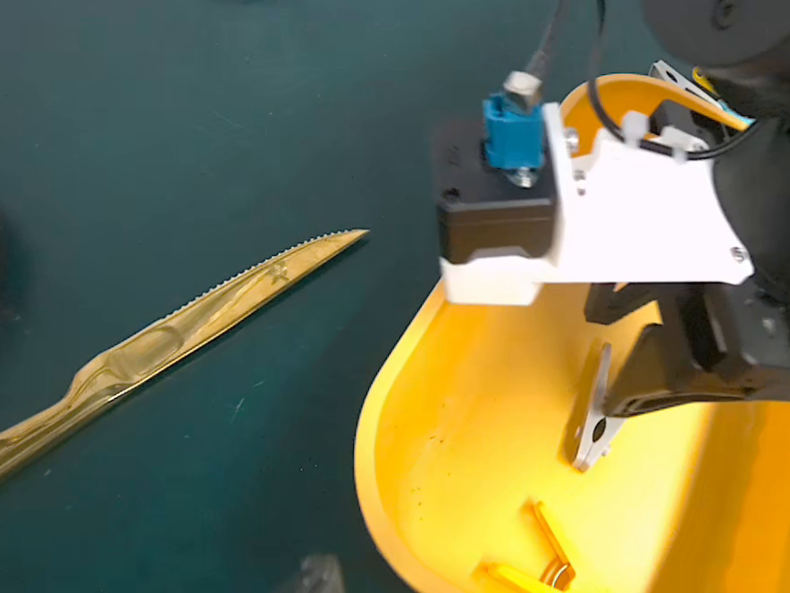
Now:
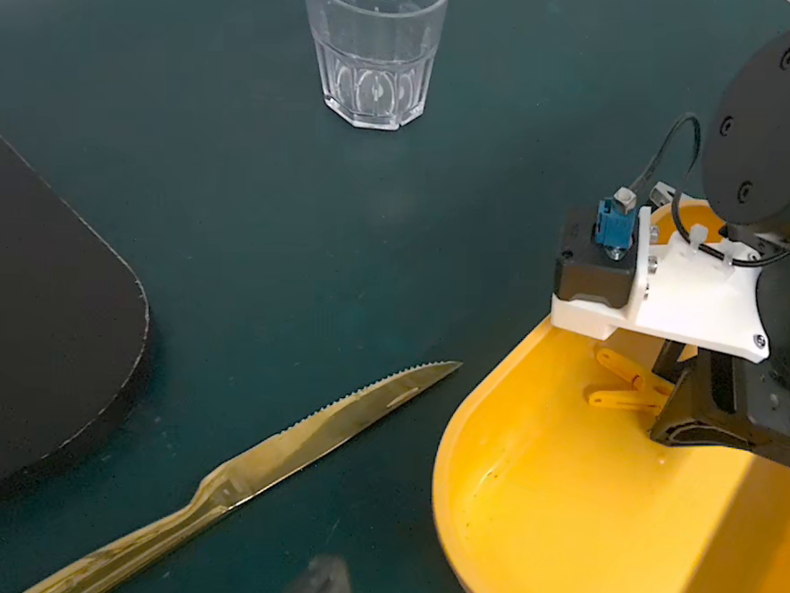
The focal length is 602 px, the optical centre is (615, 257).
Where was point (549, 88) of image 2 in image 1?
out of view
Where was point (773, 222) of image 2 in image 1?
moved
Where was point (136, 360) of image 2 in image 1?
out of view
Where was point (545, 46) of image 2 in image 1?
out of view
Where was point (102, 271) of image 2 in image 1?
out of view
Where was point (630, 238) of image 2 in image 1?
moved
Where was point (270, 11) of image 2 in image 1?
out of view
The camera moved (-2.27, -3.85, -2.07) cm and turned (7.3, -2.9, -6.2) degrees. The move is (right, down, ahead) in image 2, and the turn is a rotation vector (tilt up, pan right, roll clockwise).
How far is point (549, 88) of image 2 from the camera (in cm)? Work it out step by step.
Match in image 1: out of view, so can't triangulate
Depth by eye ~ 47.0 cm
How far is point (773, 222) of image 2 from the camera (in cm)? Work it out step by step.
Match in image 1: it moved, so can't triangulate
Depth by eye ~ 17.5 cm
